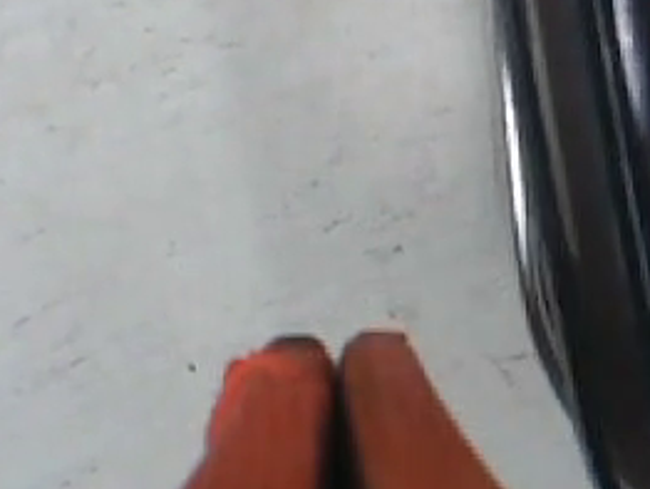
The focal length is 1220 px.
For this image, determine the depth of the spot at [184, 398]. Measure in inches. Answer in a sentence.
Its depth is about 8.0 inches.
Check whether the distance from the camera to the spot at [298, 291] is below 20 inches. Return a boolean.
True
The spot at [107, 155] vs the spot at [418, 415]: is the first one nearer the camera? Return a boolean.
False
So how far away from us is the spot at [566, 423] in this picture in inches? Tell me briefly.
8.3 inches, roughly.
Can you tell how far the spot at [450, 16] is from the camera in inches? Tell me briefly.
Estimated at 7.7 inches.
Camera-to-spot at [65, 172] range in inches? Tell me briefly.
Depth: 7.6 inches.
